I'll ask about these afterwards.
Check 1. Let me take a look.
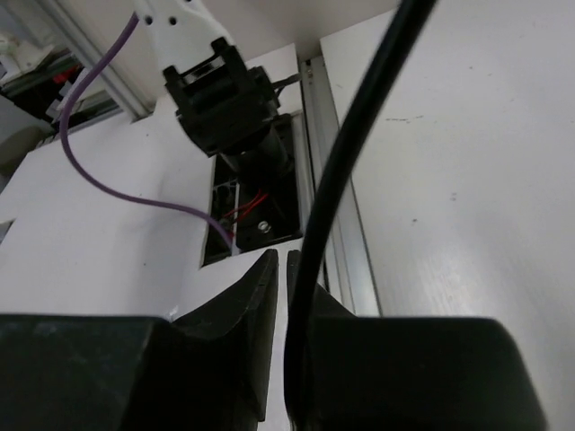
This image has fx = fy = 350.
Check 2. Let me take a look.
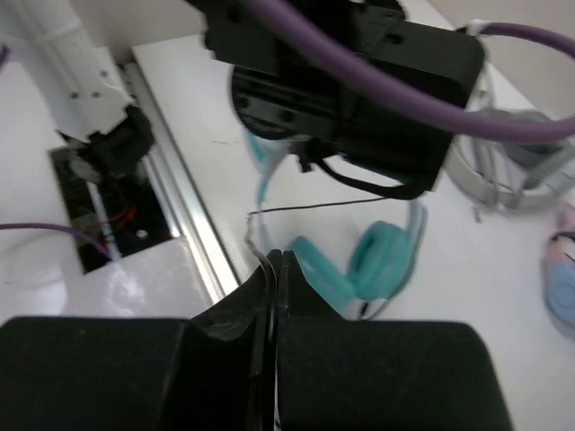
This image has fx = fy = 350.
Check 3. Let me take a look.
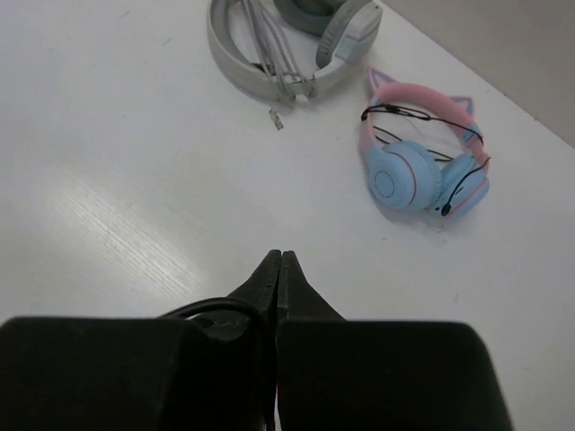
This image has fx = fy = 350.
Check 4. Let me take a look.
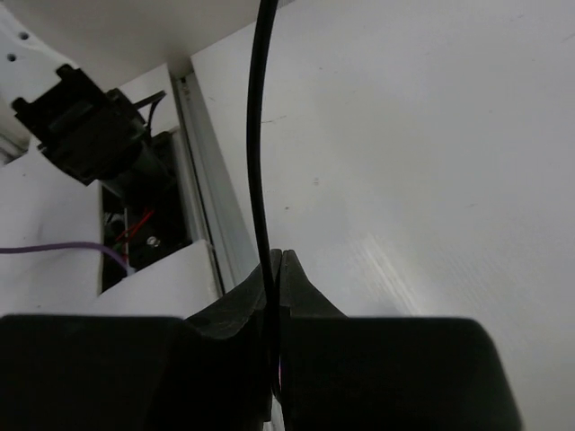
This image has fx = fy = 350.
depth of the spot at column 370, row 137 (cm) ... 36.5
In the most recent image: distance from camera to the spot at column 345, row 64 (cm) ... 44.8
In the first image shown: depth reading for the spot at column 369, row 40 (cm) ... 51.5
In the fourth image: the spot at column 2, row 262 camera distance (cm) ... 44.5
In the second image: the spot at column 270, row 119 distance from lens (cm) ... 19.5
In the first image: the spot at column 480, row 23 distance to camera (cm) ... 44.4
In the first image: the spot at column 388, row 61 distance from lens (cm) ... 4.9
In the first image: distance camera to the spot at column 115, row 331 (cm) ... 3.3
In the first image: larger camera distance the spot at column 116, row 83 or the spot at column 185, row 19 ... spot at column 116, row 83
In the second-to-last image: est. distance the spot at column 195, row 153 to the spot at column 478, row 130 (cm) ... 38.2
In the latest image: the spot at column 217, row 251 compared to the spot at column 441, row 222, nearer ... spot at column 441, row 222
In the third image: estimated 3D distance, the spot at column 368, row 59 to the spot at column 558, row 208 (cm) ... 36.6
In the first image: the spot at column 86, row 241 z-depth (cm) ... 46.9
